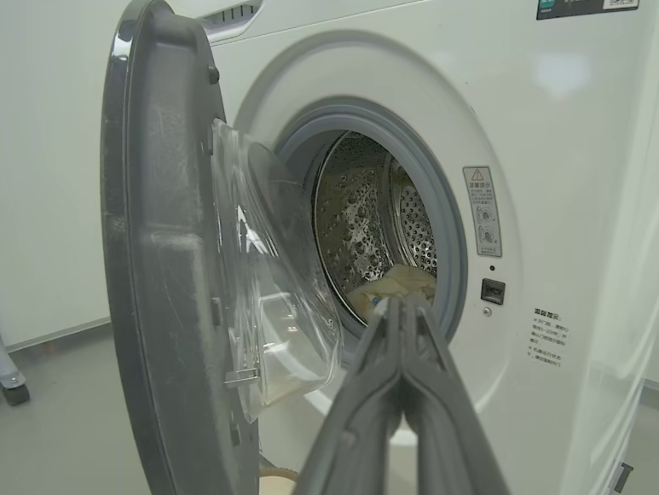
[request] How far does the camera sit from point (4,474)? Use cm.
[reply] 81.5 centimetres
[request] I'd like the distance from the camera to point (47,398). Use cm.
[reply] 104.0 centimetres
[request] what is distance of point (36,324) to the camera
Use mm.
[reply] 1225 millimetres
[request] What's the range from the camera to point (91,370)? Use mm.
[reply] 1156 millimetres
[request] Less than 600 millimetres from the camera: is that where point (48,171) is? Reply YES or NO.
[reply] NO
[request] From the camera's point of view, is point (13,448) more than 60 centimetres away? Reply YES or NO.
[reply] YES
